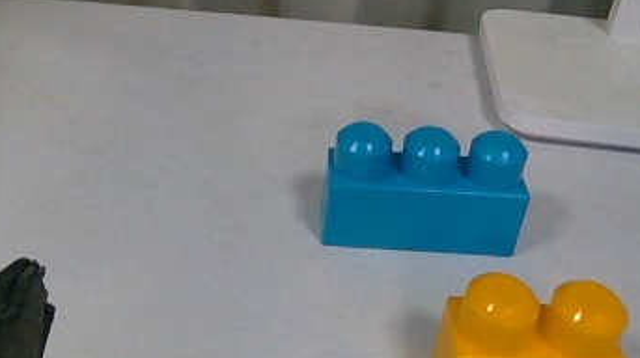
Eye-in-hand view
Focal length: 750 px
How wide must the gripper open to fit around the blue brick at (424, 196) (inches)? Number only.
2.5
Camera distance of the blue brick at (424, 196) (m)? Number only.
0.352
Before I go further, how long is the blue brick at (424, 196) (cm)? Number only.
9.7
